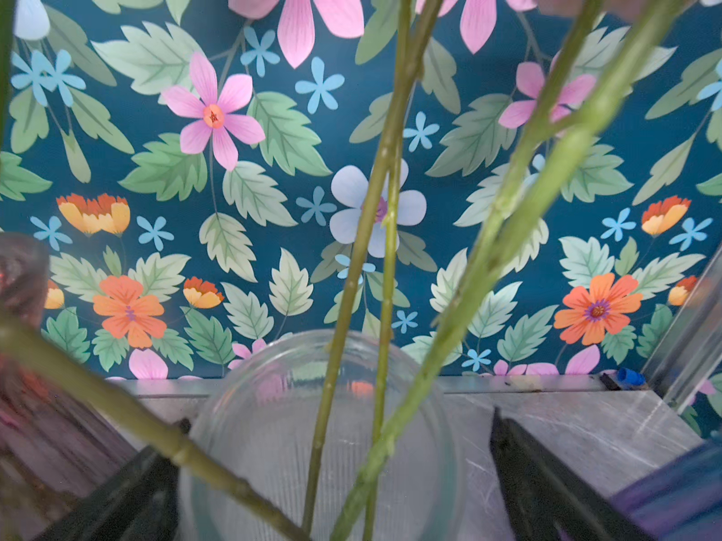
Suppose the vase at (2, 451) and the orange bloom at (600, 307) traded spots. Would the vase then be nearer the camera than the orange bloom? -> no
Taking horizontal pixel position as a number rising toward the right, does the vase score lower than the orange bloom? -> yes
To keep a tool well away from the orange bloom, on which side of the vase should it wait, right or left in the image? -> left
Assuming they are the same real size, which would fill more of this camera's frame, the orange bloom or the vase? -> the vase
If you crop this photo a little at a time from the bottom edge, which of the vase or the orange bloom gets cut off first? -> the vase
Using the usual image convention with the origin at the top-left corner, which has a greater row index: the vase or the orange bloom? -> the vase
